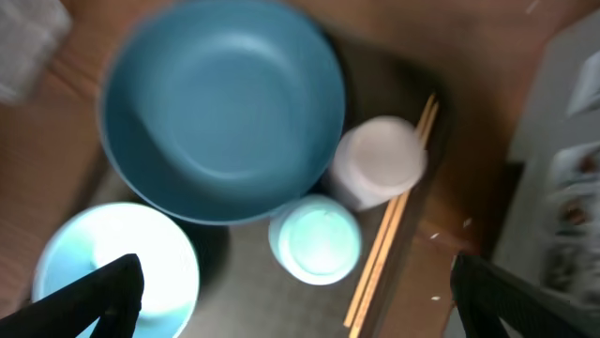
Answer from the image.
From the lens, the whitish cup at (x=381, y=161) is about 21.9 centimeters away.
The light blue cup at (x=315, y=238) is roughly 6.0 centimeters across.
A string stretched from the light blue cup at (x=315, y=238) to the dark blue dish at (x=220, y=112) would measure 16.4 centimeters.
The whitish cup at (x=381, y=161) lies at a distance from the grey rack at (x=572, y=169) of about 16.6 centimeters.
